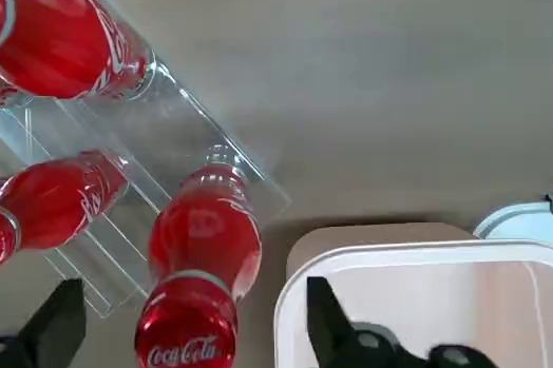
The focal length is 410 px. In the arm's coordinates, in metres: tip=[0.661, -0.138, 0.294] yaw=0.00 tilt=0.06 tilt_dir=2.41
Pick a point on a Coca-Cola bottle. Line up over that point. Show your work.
Coca-Cola bottle: pixel (198, 275)
Spot straight below the gripper: (198, 282)
Offset right in the image ~ 0.004 m
Offset up in the image ~ 0.016 m
Image right, in the arm's axes = (cos(yaw), sin(yaw)) = (cos(0.00), sin(0.00)) = (1.000, 0.000)
Image up, in the arm's axes = (-sin(yaw), cos(yaw)) = (0.000, 1.000)
Move = offset right * image right + offset up * image up = 0.004 * (1.000, 0.000) + 0.016 * (0.000, 1.000) = (0.004, 0.016) m
Target = tip + move = (0.661, -0.138) + (0.004, 0.016) = (0.665, -0.122) m
Distance to move = sqrt(0.004**2 + 0.016**2) = 0.016 m
Lined up to begin with (within 0.02 m)? 0.016 < 0.02, so yes
